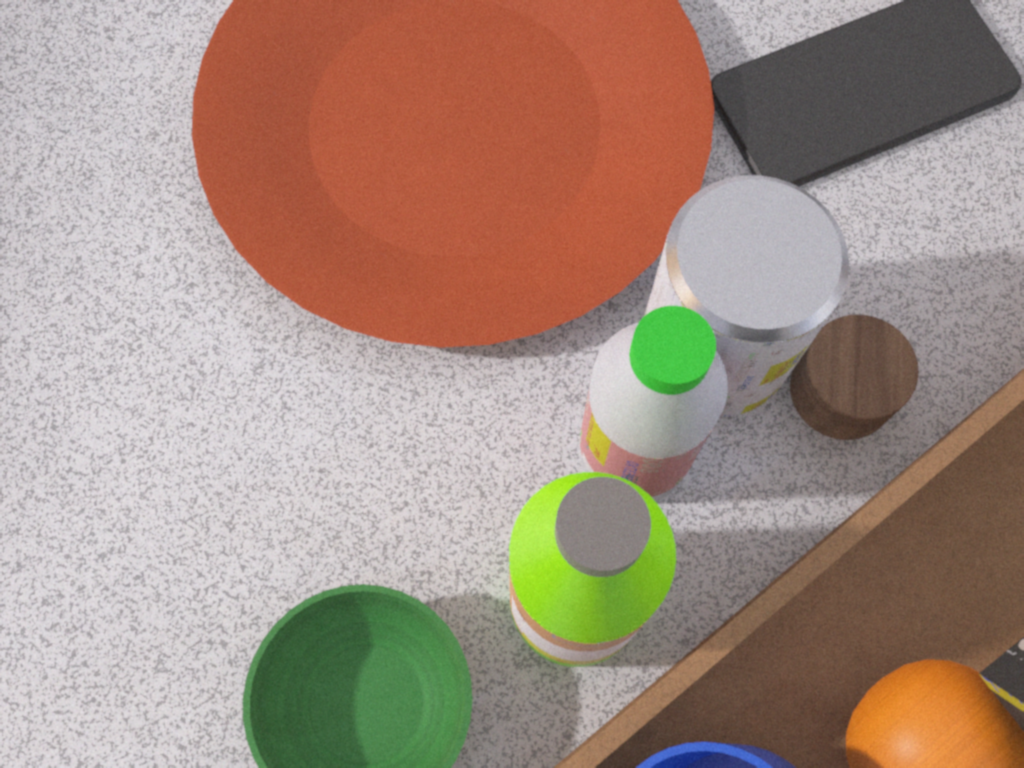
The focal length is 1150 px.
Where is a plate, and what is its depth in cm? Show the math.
Position in the image: (451, 155)
Edge pixels: (198, 173), (704, 173)
Size in the image = 704 − 198 = 506 px
True size ≈ 25.1 cm
Distance = focal length × true size ÷ size in the image = 1150 × 25.1 ÷ 506 = 57.0 cm
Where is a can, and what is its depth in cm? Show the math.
Position in the image: (754, 277)
Edge pixels: (667, 236), (813, 338)
Size in the image = √((813 − 667)² + (338 − 236)²) = 178 px
True size ≈ 7.1 cm
Distance = focal length × true size ÷ size in the image = 1150 × 7.1 ÷ 178 = 45.9 cm
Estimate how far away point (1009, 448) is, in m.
0.547
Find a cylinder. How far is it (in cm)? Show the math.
Position in the image: (854, 377)
Edge pixels: (818, 431), (892, 325)
Size in the image = √((892 − 818)² + (431 − 325)²) = 129 px
True size ≈ 5.9 cm
Distance = focal length × true size ÷ size in the image = 1150 × 5.9 ÷ 129 = 52.6 cm
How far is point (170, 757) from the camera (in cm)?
50.6
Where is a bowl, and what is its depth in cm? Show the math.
Position in the image: (358, 685)
Edge pixels: (246, 676), (469, 676)
Size in the image = 469 − 246 = 223 px
True size ≈ 9.3 cm
Distance = focal length × true size ÷ size in the image = 1150 × 9.3 ÷ 223 = 48.0 cm
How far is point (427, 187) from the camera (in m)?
0.590
